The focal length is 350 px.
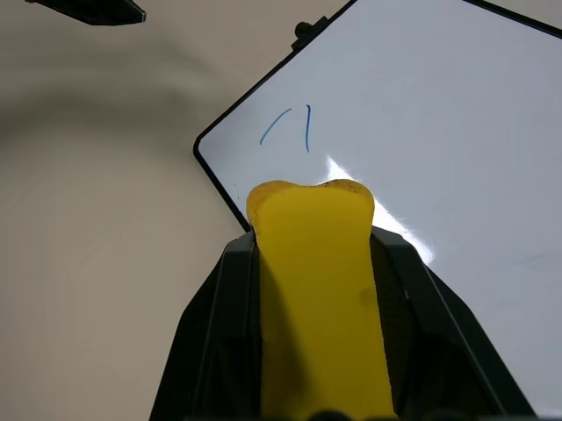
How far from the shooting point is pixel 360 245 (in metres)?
0.09

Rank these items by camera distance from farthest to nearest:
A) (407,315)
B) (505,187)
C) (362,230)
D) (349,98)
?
(349,98) → (505,187) → (362,230) → (407,315)

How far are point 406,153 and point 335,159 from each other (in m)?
0.04

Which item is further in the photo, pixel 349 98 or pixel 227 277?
pixel 349 98

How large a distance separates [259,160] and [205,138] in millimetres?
54

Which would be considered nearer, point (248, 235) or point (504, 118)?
point (248, 235)

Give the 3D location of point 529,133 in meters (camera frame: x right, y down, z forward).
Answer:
(0.127, -0.039, 0.173)

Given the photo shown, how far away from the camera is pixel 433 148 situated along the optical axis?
0.19 metres

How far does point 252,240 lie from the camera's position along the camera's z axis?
0.09 m

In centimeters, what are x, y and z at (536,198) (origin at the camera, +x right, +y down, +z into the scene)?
(12.3, -0.5, 16.2)

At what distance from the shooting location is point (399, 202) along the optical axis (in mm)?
186

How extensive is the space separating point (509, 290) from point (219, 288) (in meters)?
0.14

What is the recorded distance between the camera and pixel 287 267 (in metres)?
0.08

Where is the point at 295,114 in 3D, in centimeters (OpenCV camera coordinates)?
(1.3, -6.5, 23.5)

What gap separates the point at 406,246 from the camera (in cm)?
8.2

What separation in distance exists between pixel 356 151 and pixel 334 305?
0.470ft

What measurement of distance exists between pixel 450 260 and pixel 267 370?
0.13 m

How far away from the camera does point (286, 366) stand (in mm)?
76

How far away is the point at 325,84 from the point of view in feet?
0.77

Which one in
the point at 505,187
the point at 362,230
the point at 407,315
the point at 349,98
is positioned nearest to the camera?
the point at 407,315

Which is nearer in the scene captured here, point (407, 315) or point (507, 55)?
point (407, 315)

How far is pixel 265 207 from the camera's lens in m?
0.09
